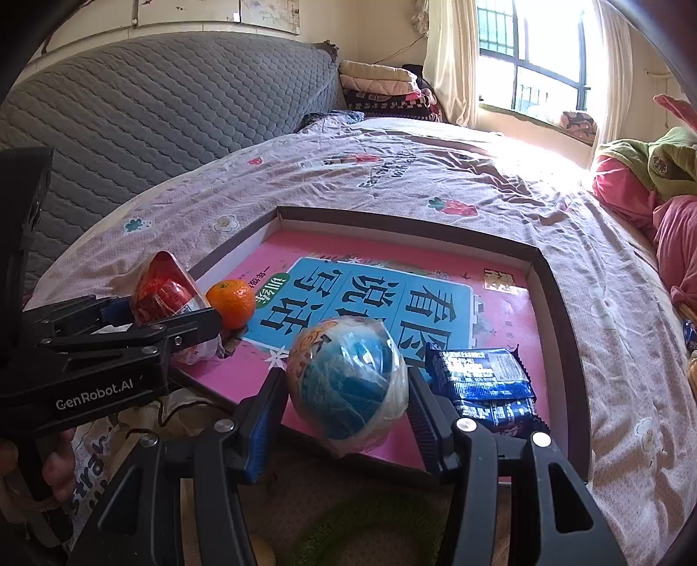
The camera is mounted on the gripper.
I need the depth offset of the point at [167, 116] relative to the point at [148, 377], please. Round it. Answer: 17 inches
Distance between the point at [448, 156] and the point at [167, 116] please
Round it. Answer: 31 inches
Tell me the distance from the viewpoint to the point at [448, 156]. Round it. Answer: 21 inches
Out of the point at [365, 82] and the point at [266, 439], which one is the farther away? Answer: The point at [365, 82]
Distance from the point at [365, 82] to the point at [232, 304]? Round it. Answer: 73 inches
